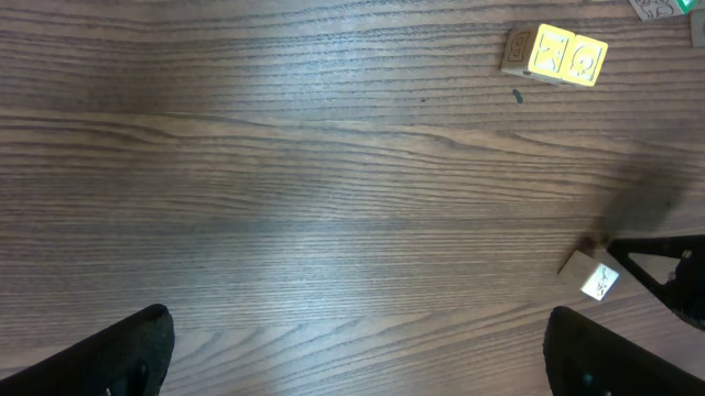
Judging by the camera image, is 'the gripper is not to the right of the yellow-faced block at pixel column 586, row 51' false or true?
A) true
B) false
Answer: A
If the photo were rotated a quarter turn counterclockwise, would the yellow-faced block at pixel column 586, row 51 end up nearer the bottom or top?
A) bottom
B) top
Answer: B
